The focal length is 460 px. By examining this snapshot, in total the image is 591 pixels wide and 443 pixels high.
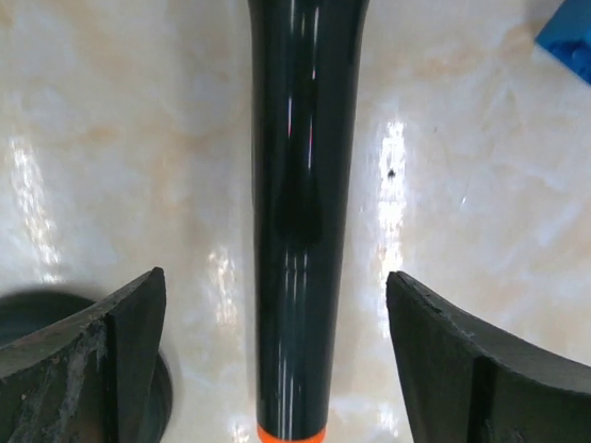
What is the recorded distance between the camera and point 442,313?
105mm

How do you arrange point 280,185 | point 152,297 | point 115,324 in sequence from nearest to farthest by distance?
point 115,324 → point 152,297 → point 280,185

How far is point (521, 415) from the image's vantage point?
66mm

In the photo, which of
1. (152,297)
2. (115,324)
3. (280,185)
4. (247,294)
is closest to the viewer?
(115,324)

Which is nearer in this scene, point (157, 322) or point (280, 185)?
point (157, 322)

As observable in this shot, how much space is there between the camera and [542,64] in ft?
0.60

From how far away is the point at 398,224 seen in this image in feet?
0.67

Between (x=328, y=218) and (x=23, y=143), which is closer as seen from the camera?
(x=328, y=218)

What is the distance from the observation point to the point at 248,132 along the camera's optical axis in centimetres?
18.8

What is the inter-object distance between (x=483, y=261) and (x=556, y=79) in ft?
0.27

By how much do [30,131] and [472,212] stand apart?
0.623ft

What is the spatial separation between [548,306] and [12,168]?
24.9cm

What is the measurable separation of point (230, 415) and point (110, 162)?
0.14m

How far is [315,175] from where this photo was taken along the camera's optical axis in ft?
0.50

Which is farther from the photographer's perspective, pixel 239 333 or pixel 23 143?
pixel 239 333

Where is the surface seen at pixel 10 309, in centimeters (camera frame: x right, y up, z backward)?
(-12.6, -3.9, -20.0)

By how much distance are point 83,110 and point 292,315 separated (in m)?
0.12

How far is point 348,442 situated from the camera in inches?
9.53

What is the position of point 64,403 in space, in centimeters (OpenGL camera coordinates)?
(-4.0, -3.1, -7.8)

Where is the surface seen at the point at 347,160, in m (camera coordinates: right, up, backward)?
(0.018, 0.021, -0.160)

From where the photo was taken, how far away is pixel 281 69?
0.464 ft

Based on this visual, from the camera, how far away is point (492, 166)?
19.6 centimetres

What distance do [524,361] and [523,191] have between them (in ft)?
0.46
